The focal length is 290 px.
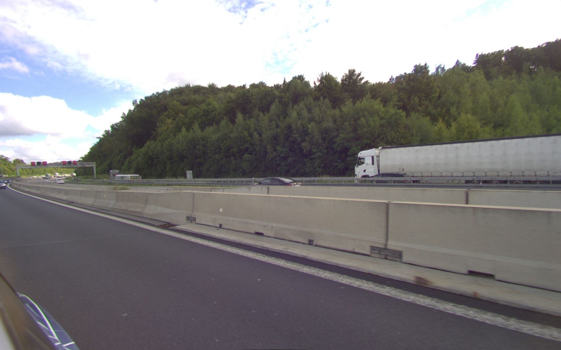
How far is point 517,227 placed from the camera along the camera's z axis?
3641mm

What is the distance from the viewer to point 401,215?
4638mm

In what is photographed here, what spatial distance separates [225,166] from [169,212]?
5424cm

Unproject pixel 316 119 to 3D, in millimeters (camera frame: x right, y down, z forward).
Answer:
(6989, -9243, 50581)

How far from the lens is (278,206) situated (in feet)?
21.1

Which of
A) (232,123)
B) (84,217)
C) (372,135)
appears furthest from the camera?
(232,123)

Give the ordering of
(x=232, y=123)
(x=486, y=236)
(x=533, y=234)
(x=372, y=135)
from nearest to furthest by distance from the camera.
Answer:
1. (x=533, y=234)
2. (x=486, y=236)
3. (x=372, y=135)
4. (x=232, y=123)

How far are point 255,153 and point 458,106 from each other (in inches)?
1467

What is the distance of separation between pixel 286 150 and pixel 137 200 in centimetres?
3973

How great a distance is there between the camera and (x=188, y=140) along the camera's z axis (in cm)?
7199

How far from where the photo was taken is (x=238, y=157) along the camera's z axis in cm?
6174

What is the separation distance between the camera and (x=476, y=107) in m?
49.1

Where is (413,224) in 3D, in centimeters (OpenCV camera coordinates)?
(212, 75, 450)

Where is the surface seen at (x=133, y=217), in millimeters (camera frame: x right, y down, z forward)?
(-5633, 1651, 11488)

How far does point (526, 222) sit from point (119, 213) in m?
13.3

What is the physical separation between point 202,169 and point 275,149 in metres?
24.3

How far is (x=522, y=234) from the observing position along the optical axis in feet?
11.9

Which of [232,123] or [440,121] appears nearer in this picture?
[440,121]

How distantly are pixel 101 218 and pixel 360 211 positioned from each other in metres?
10.2

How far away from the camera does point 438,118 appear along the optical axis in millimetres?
48547

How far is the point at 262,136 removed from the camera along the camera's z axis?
60.0m

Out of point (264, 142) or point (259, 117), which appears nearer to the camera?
point (264, 142)

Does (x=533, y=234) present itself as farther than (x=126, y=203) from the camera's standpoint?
No
